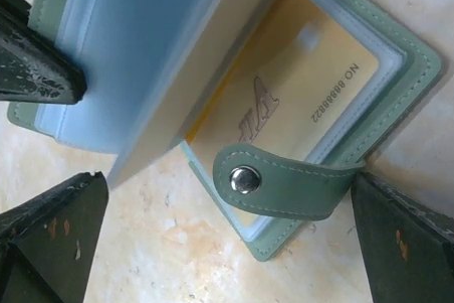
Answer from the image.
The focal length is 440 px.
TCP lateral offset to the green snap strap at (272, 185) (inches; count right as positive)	+0.6
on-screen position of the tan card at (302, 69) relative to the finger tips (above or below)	above
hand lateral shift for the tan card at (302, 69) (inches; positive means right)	+1.1
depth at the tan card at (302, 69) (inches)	6.3
